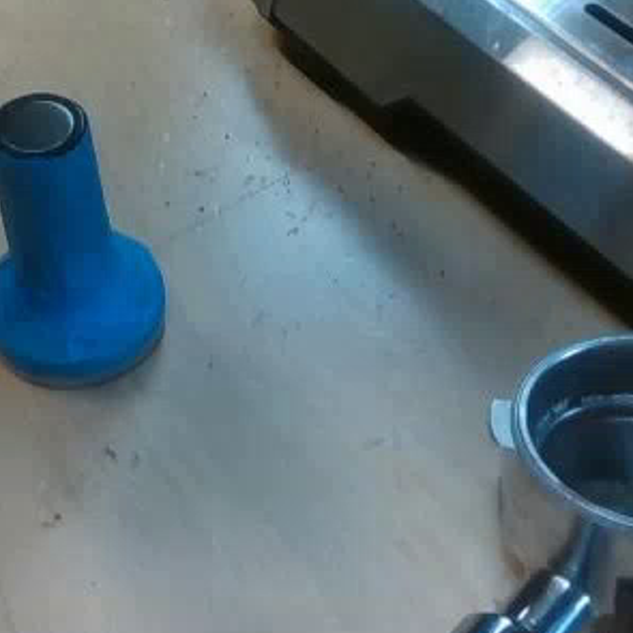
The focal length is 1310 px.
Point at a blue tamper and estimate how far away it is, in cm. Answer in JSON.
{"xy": [71, 303], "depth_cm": 33.9}
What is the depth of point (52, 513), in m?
0.326
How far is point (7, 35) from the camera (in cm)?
44.3
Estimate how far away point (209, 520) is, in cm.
32.2
